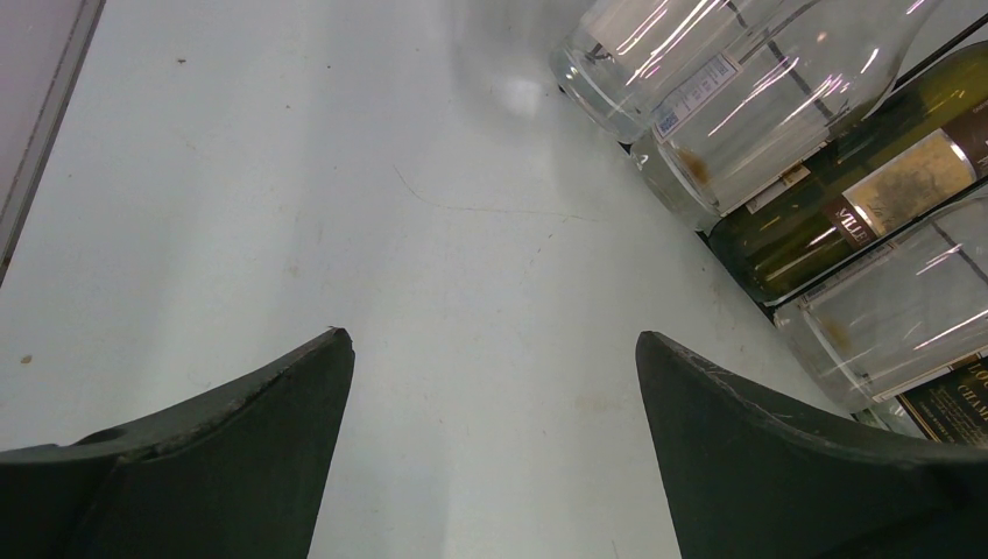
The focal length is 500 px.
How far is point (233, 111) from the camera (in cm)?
37.0
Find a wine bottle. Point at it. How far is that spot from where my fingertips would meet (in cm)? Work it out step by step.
Where the fingertips would meet: pixel (489, 340), depth ≈ 14.9 cm
Wine bottle: pixel (907, 160), depth ≈ 30.3 cm
Forward = object depth − fingertip depth = 30.3 − 14.9 = 15.4 cm
Right of the fingertips ≈ 25.3 cm
Down from the fingertips ≈ -9.1 cm
Total distance = √(forward² + right² + down²) = √(15.4² + 25.3² + (-9.1)²) = 31.0 cm
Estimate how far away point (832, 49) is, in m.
0.309
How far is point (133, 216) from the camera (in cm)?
33.8
